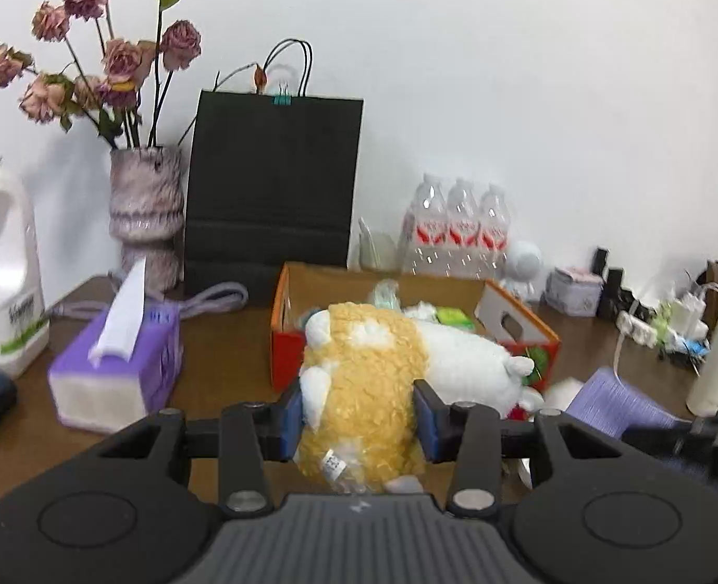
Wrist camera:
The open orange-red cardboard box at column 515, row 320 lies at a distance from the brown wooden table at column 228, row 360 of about 39cm.
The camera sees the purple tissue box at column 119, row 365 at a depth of 27cm.
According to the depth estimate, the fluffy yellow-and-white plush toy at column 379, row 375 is 15cm from the camera.
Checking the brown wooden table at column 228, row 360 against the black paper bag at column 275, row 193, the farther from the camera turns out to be the black paper bag.
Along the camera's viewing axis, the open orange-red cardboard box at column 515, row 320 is 52cm out.
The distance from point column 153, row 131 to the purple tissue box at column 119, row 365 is 39cm.
